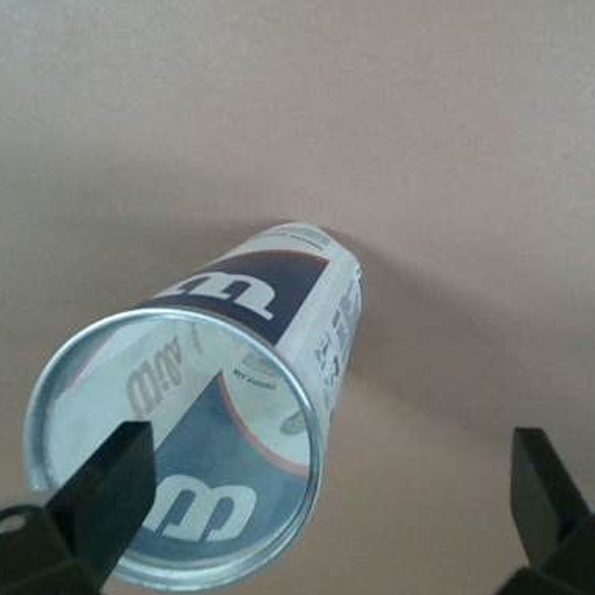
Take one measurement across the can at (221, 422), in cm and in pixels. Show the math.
Actual size ≈ 7.4 cm
Edge pixels: (153, 296), (287, 543)
Size in pixels = √((287 − 153)² + (543 − 296)²) = 281 px
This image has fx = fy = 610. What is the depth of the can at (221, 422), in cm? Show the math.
Depth = focal length × actual size ÷ size in pixels = 610 × 7.4 ÷ 281 = 16.1 cm
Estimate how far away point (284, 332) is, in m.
0.171
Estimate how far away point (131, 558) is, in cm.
15.8
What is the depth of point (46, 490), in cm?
15.1
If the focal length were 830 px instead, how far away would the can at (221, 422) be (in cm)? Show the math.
Depth = focal length × actual size ÷ size in pixels = 830 × 7.4 ÷ 281 = 21.9 cm
